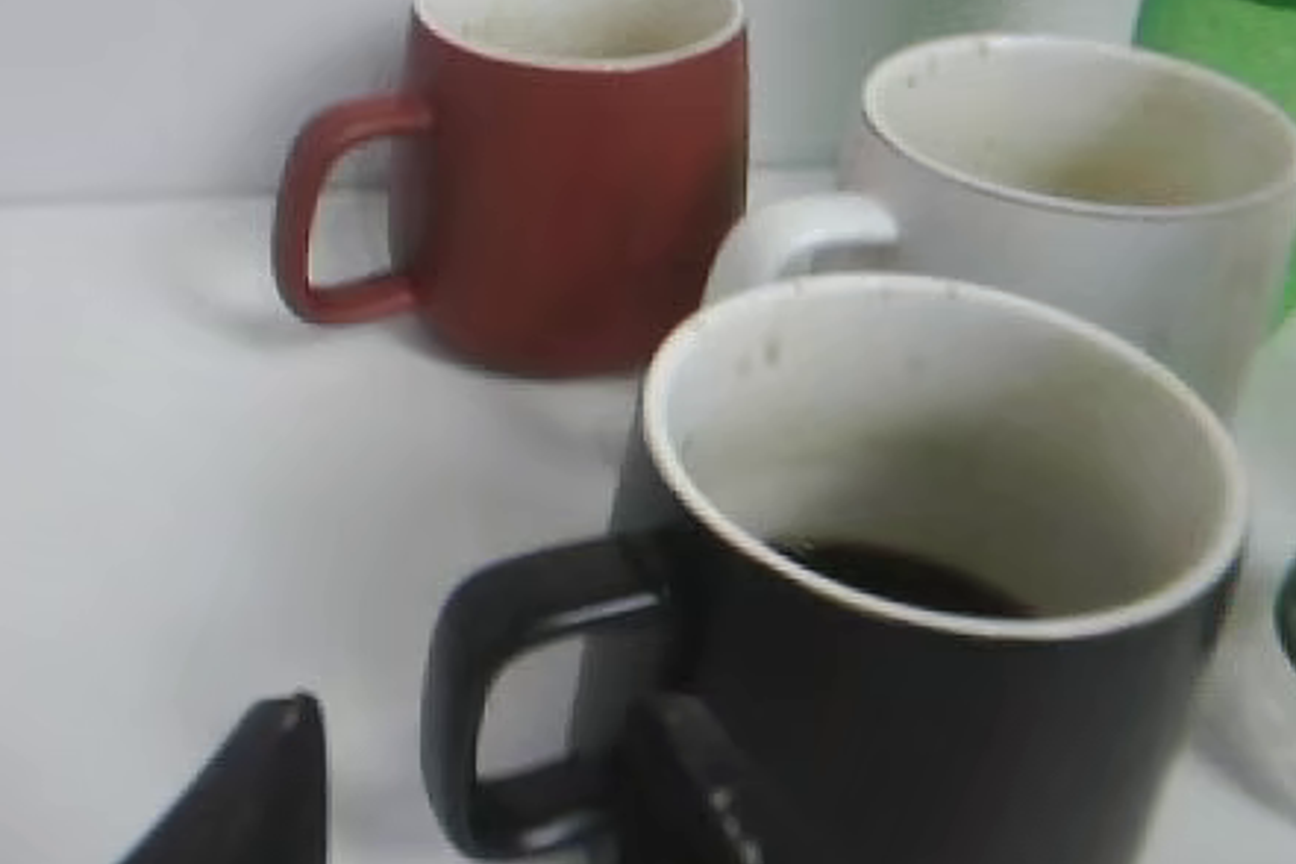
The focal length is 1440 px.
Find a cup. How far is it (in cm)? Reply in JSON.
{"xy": [565, 113], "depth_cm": 31.5}
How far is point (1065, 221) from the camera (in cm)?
25.7
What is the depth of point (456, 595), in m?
0.20
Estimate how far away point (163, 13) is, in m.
0.40
